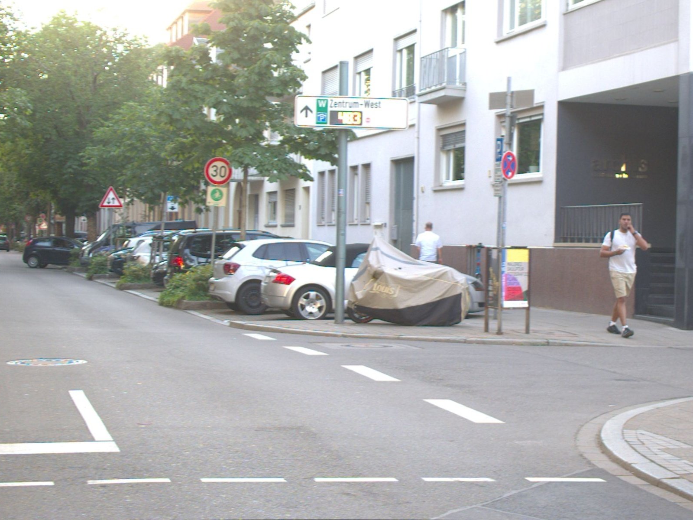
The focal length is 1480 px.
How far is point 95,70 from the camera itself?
204 feet

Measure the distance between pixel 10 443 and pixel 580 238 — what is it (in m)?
19.5

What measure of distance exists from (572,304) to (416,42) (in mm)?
13101

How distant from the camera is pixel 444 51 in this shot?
36481 millimetres

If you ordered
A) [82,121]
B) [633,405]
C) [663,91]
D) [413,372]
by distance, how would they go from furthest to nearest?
[82,121] → [663,91] → [413,372] → [633,405]

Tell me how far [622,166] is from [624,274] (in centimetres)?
701

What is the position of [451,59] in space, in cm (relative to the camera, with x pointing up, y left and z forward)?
(468, -247, 3490)

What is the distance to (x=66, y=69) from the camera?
199 feet

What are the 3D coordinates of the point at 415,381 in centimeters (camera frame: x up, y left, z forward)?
(-120, -68, 1477)

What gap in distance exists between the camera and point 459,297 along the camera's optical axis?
917 inches

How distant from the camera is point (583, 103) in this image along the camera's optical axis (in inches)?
1128

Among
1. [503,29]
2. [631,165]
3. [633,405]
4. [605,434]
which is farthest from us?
[503,29]

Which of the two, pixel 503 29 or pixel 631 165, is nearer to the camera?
pixel 631 165

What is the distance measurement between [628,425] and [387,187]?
30095 mm

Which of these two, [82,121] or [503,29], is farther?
[82,121]

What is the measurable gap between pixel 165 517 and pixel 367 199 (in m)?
36.6

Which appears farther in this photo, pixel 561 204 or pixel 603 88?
pixel 561 204

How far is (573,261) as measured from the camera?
2824 cm

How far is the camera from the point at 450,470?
31.7 ft

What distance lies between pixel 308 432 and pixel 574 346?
1030cm

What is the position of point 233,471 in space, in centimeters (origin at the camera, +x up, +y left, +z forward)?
(-132, 71, 935)

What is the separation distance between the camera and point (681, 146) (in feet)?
95.5

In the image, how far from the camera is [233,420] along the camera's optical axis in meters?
11.6
